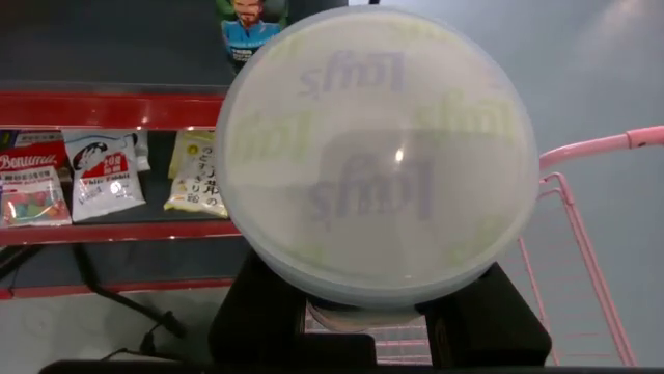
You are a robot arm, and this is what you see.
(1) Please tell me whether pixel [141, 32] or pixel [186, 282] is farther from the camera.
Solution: pixel [186, 282]
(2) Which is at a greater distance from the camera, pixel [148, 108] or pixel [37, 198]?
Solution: pixel [37, 198]
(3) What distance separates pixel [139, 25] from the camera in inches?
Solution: roughly 15.0 in
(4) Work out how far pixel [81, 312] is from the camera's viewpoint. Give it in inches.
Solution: roughly 41.5 in
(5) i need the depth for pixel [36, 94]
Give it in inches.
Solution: roughly 13.2 in
